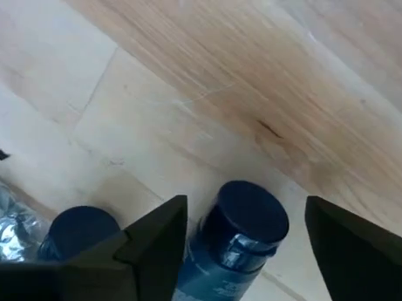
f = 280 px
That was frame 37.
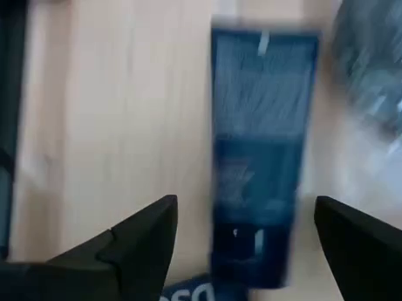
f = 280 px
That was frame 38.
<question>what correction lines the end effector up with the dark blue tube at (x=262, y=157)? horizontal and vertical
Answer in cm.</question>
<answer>Jog 0.4 cm to the right and 2.1 cm up.</answer>
